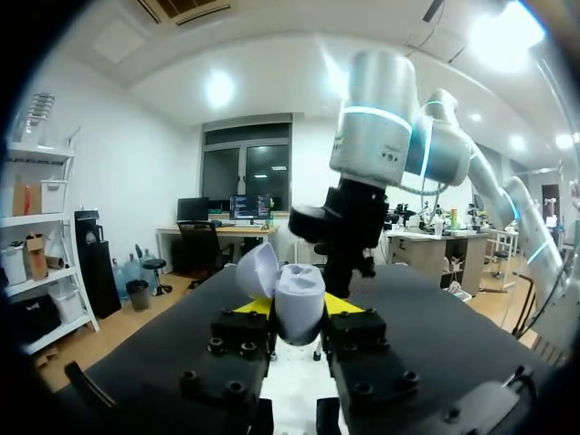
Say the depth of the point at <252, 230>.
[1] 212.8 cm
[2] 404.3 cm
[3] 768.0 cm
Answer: [1]
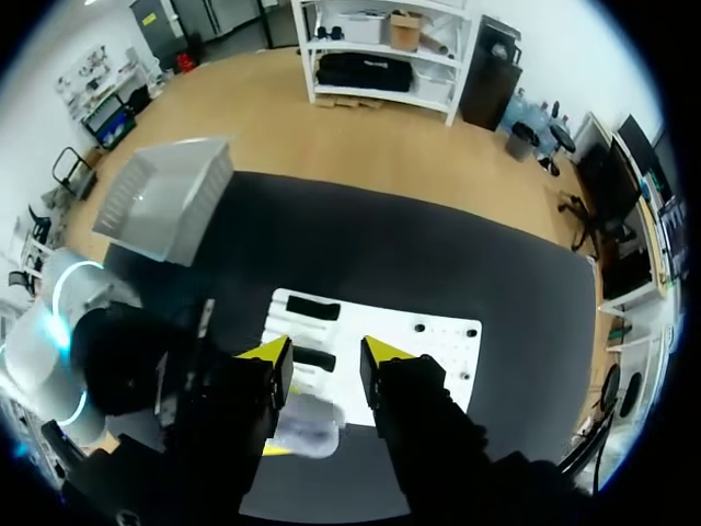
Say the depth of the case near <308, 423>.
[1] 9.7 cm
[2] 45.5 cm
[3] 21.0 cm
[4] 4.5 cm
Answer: [1]
